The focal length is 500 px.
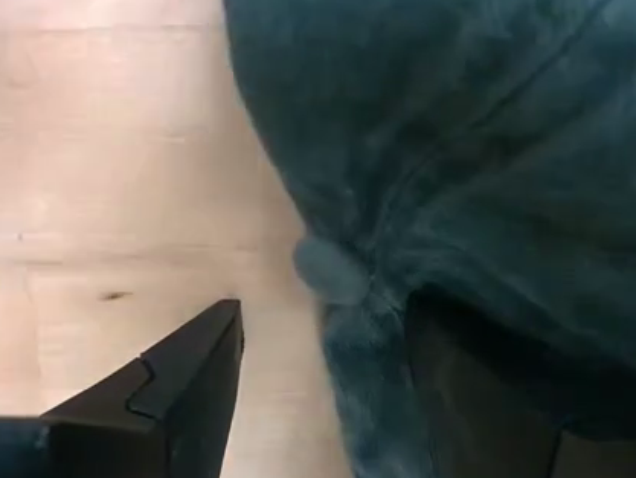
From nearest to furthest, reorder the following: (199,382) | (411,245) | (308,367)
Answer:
(199,382), (411,245), (308,367)

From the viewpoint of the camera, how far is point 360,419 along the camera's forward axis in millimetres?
113

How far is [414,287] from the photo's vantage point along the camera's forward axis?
9.9 centimetres

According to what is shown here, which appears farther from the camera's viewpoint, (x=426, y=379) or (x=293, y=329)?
(x=293, y=329)

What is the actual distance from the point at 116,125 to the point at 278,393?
0.071 metres

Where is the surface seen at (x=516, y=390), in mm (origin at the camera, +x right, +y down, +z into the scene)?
(25, 19, 66)

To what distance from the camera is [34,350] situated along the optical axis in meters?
0.102

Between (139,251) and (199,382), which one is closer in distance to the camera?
(199,382)

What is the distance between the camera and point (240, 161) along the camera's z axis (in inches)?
4.27

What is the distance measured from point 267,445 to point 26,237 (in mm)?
73

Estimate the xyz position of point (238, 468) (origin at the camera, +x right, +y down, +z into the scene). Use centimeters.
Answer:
(-1.9, 5.5, 11.7)

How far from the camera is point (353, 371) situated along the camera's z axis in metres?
0.112

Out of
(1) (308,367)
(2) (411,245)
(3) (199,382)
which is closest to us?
(3) (199,382)

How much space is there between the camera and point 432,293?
3.80 inches

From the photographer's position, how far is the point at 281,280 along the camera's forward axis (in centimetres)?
11.3

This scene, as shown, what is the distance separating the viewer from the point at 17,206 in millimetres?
98

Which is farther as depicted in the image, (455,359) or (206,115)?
(206,115)

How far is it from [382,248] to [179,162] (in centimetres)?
4.7

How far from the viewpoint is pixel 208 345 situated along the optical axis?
77 millimetres

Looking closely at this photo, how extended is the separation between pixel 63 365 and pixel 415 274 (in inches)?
3.07

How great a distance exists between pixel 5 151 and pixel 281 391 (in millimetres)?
81

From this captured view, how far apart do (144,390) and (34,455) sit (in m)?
0.029

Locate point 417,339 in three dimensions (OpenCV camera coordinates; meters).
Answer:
(0.018, 0.018, 0.093)
